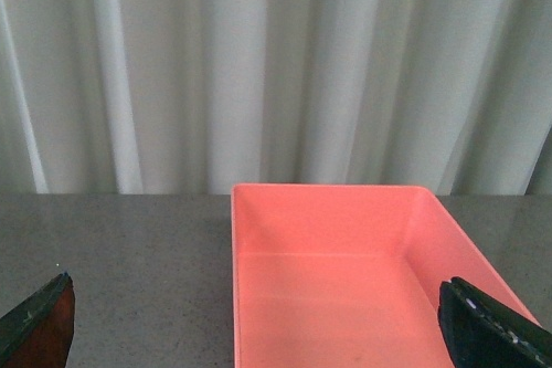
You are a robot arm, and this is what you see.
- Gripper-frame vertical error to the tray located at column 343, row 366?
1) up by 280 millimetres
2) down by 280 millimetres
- 2
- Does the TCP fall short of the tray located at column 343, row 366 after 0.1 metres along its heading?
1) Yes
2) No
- 1
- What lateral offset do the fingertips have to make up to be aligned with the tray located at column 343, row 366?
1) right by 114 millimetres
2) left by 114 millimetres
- 1
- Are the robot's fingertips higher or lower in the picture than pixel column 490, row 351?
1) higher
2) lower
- 1
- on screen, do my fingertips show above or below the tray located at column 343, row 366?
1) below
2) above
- 2
